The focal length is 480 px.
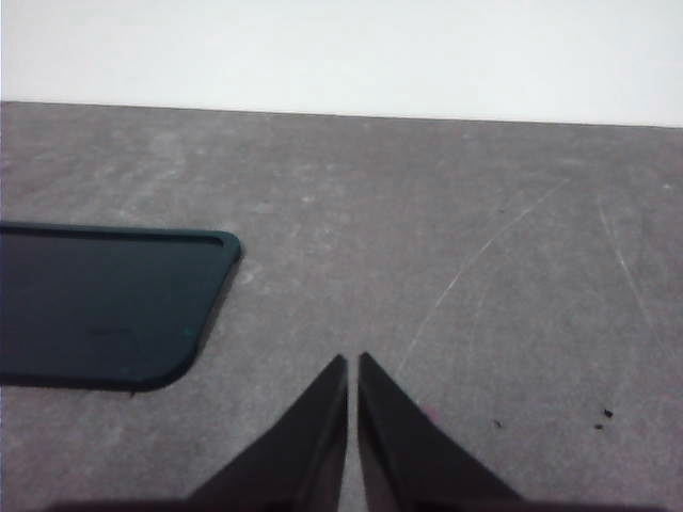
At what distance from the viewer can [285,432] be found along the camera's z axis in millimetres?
84

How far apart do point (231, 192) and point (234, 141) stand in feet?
0.48

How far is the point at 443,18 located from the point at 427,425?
25.40 inches

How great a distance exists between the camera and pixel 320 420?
88 mm

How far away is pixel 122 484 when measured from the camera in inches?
8.61

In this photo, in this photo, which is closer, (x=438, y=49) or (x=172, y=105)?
(x=438, y=49)

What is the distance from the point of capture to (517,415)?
0.851 ft

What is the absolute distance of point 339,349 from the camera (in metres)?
0.30

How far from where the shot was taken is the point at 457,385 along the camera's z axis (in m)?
0.28

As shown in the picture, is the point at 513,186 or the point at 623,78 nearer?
the point at 513,186

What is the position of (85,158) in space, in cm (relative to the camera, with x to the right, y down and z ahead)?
(-29.1, -10.6, 53.3)

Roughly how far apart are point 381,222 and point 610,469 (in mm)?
260

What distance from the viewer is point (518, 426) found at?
25.3 centimetres

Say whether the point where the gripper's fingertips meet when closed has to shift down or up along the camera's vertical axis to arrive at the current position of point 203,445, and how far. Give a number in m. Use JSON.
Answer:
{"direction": "down", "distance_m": 0.064}

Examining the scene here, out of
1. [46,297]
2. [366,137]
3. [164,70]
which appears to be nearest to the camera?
[46,297]

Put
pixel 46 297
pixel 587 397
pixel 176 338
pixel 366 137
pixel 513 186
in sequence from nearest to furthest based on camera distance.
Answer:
pixel 587 397, pixel 176 338, pixel 46 297, pixel 513 186, pixel 366 137

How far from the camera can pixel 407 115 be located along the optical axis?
693mm

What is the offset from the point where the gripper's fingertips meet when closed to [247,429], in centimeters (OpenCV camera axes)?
(-5.3, 5.9, 12.2)

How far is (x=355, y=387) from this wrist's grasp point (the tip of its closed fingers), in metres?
0.15

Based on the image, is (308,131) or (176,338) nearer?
(176,338)

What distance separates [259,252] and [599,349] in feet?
0.82

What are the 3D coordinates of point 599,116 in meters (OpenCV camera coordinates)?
(0.352, -0.195, 0.683)

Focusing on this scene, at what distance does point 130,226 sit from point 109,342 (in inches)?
5.96

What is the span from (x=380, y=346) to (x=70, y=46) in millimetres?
639

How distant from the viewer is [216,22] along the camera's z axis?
639mm

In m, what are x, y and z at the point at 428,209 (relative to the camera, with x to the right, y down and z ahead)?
(0.075, -0.043, 0.460)

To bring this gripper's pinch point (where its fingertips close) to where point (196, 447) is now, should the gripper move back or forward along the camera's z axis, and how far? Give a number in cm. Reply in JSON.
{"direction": "forward", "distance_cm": 11.3}
